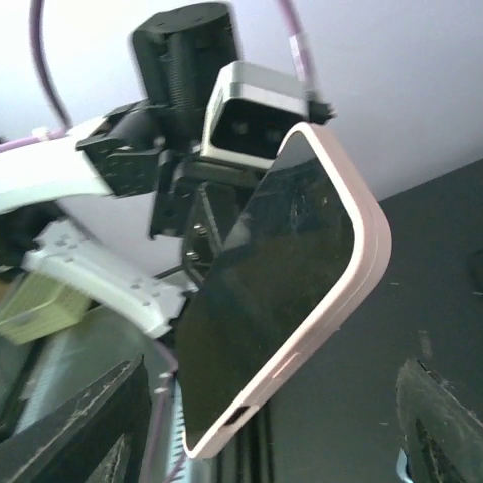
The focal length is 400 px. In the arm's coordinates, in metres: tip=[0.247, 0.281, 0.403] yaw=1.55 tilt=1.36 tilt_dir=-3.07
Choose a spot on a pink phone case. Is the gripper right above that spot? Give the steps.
Pink phone case: pixel (365, 269)
Spot straight below the gripper: below the image
Gap right in the image: about 0.029 m
Gap up in the image: about 0.022 m
Image right, in the arm's axes = (cos(yaw), sin(yaw)) = (cos(1.55), sin(1.55)) = (0.021, 1.000)
Image up, in the arm's axes = (-sin(yaw), cos(yaw)) = (-1.000, 0.021)
Move = gap right * image right + gap up * image up = 0.029 * (0.021, 1.000) + 0.022 * (-1.000, 0.021) = (-0.021, 0.029) m
Goal = tip + move = (0.247, 0.281) + (-0.021, 0.029) = (0.226, 0.310) m
Length of the move = sqrt((-0.021)^2 + 0.029^2) = 0.036 m
Lined up (within 0.02 m)? 0.036 >= 0.02, so no
